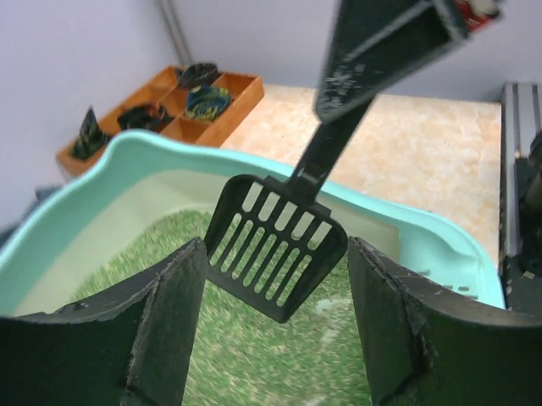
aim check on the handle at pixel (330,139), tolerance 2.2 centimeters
nope
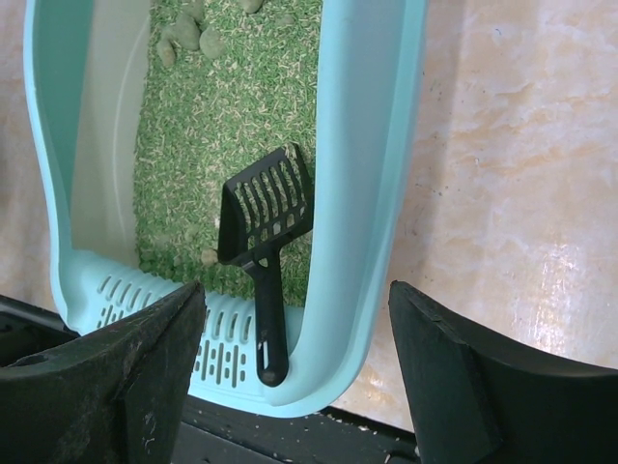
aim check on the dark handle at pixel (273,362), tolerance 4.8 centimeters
nope
